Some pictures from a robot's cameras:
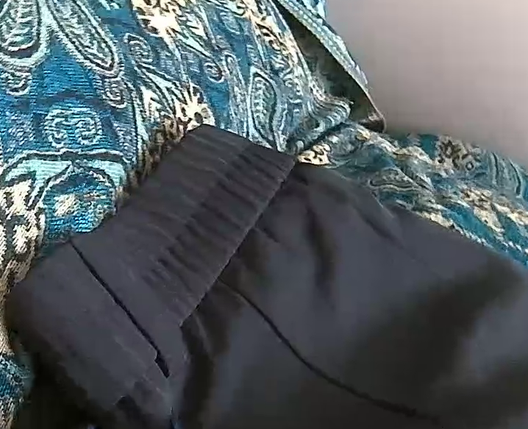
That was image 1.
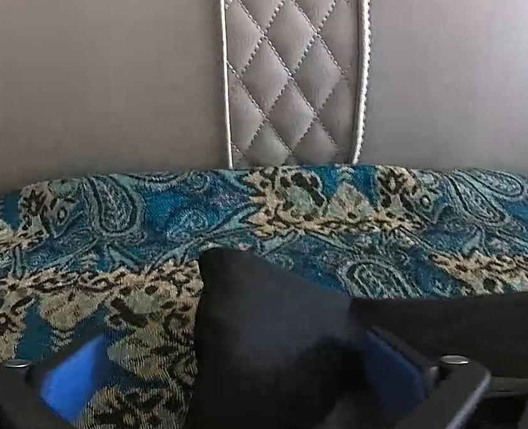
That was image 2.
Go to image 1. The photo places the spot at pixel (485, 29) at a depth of 0.468 meters.
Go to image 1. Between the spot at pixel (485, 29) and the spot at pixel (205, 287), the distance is 0.421 meters.
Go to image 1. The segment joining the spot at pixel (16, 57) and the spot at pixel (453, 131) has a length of 0.413 meters.
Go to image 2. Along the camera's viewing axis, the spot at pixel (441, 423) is 0.072 meters out.
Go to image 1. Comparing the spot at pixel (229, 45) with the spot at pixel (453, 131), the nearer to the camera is the spot at pixel (229, 45).
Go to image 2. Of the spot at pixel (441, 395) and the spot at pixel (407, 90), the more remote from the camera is the spot at pixel (407, 90).
